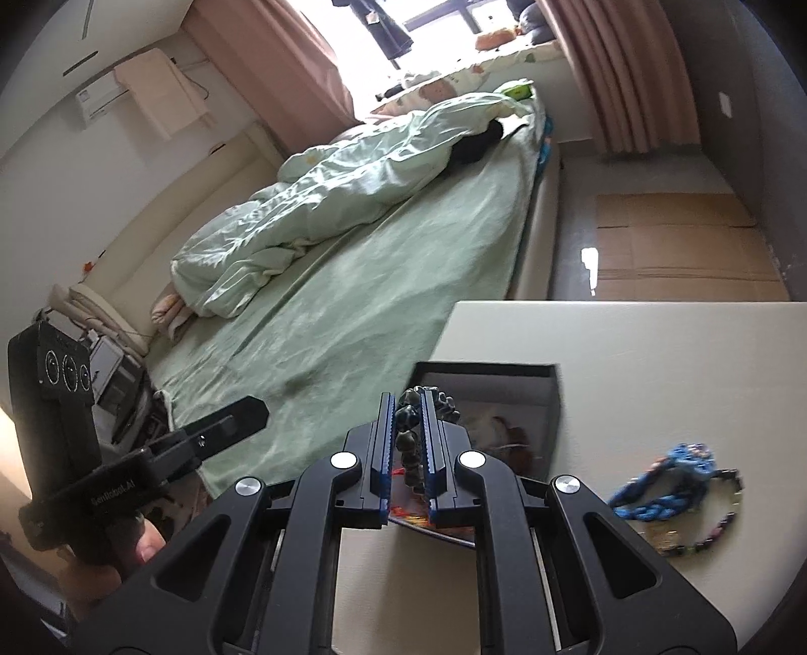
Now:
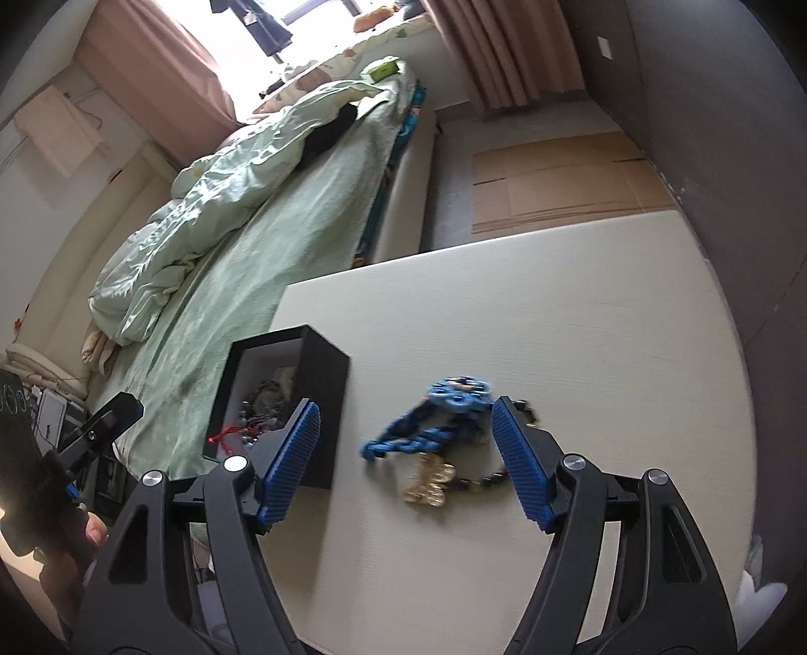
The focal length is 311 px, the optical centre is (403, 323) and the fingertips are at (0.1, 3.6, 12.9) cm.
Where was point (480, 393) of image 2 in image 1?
[711, 461]
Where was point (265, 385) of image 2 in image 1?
[449, 417]
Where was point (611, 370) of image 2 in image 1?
[789, 445]
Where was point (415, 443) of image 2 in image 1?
[651, 511]
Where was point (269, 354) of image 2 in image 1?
[465, 384]
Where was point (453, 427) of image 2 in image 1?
[687, 494]
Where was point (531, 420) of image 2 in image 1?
[737, 489]
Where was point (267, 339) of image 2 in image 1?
[474, 369]
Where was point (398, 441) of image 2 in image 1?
[633, 508]
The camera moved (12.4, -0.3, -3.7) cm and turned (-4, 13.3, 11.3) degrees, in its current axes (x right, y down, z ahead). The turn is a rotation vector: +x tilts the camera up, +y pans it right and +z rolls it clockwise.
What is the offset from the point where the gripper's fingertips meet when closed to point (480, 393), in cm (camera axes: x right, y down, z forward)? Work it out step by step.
In image 1: (711, 461)
Lens distortion: too large to triangulate
Depth ≈ 18.7 cm
Right of the camera ≈ 4.8 cm
Down from the camera ≈ 4.4 cm
From the fingertips = (right, down, depth) - fingertips = (4.8, 4.4, 18.7) - (0.1, 3.6, 12.9) = (4.7, 0.8, 5.8) cm
Between the fingers? no
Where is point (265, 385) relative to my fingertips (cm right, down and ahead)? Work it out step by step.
In image 1: (449, 417)
Lens distortion: too large to triangulate
Depth ≈ 26.3 cm
Right of the camera ≈ -12.8 cm
Down from the camera ≈ 5.8 cm
From the fingertips = (right, down, depth) - fingertips = (-12.8, 5.8, 26.3) - (0.1, 3.6, 12.9) = (-12.9, 2.2, 13.4) cm
Between the fingers? no
